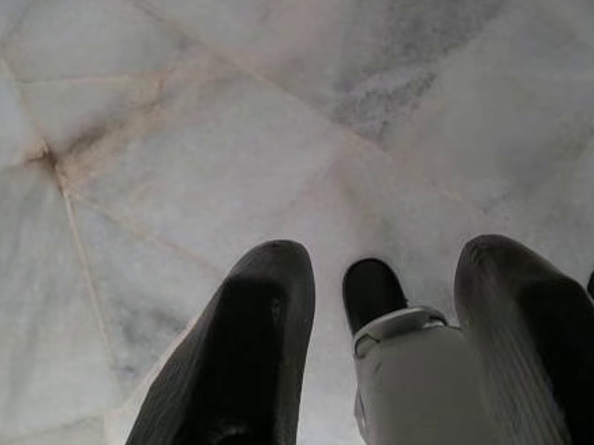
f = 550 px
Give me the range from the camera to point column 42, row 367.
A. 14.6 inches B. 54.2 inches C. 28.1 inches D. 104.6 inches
C
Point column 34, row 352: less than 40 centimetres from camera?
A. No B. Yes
A
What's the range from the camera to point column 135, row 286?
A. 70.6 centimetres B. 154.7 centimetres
A
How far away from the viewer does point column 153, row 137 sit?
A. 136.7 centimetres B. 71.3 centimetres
B
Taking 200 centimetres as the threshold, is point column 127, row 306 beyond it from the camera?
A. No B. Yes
A
